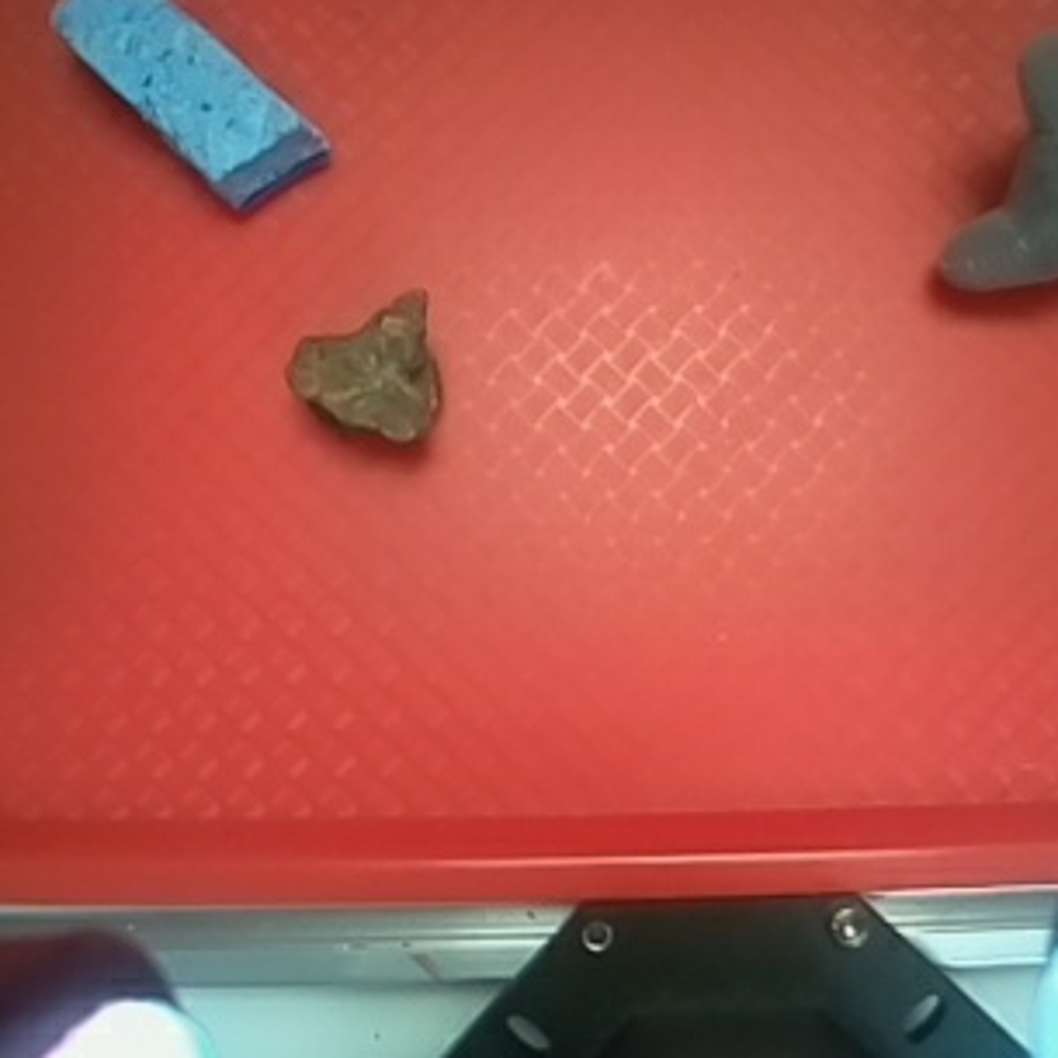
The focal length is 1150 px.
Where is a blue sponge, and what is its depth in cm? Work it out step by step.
Location: (164, 67)
Edges: (153, 124), (226, 50)
Size in pixels = √((226 - 153)² + (124 - 50)²) = 104 px
Real size ≈ 2.5 cm
Depth = focal length × real size / size in pixels = 1150 × 2.5 / 104 = 27.6 cm
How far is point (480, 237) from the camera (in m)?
0.289
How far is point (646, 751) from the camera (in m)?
0.283
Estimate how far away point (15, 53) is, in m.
0.289
